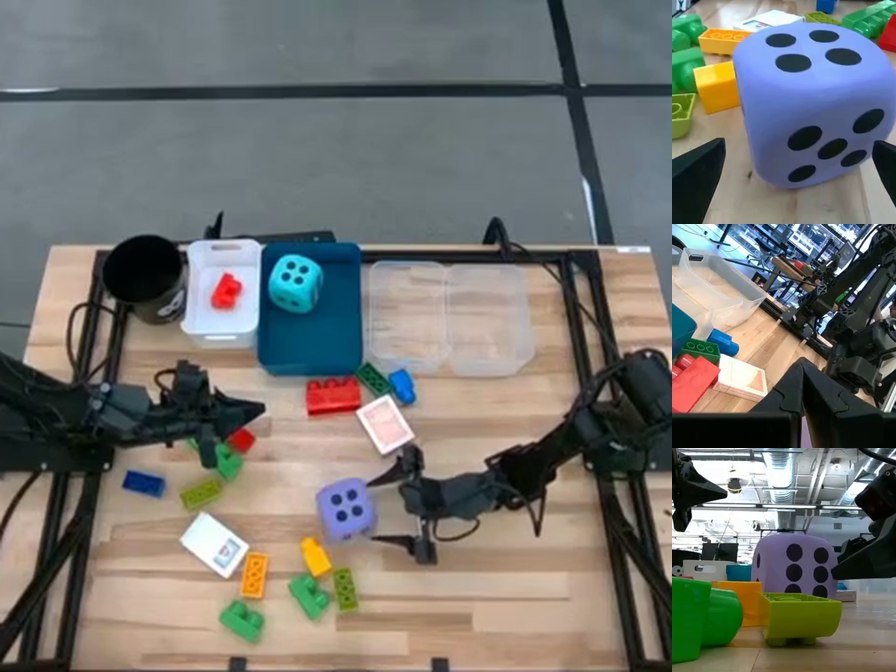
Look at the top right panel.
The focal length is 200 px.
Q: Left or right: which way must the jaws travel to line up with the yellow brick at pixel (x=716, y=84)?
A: left
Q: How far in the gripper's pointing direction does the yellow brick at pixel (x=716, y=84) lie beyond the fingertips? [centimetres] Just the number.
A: 6.6
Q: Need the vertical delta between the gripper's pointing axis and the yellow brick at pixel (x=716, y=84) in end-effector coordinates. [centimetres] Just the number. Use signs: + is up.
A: 2.0
